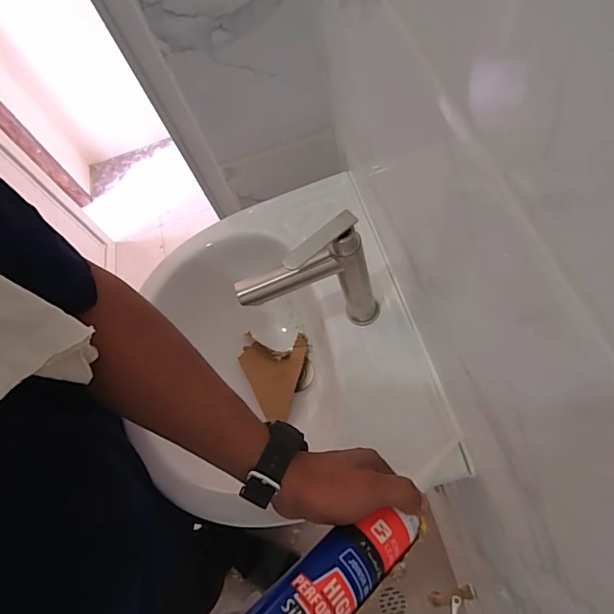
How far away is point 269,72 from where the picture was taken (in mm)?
541

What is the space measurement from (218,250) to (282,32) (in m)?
0.274

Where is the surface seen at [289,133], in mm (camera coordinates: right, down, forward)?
(-25, -247, 631)

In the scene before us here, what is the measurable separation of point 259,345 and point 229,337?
0.046m

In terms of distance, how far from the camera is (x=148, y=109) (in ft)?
5.364

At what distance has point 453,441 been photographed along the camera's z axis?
0.422 meters

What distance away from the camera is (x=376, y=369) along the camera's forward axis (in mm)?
497

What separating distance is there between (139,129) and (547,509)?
1.842m

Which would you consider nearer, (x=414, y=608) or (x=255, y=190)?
(x=255, y=190)

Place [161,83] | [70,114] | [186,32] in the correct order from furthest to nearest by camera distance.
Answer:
[70,114]
[161,83]
[186,32]

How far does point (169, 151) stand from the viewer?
1.829 m

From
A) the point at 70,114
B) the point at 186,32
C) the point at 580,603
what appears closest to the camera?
the point at 580,603

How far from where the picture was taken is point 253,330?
659 mm

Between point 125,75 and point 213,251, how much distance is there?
49.79 inches

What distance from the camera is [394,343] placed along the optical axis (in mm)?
500

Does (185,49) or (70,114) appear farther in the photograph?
(70,114)

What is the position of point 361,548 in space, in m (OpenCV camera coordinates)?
(0.039, 0.174, 0.318)

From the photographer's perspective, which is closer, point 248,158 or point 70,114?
point 248,158

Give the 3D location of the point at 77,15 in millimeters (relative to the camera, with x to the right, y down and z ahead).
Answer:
(-705, -898, 1361)

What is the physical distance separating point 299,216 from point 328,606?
0.444 m

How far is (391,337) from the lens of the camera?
505mm

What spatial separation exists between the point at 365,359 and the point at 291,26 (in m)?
0.387

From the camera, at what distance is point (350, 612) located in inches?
11.76
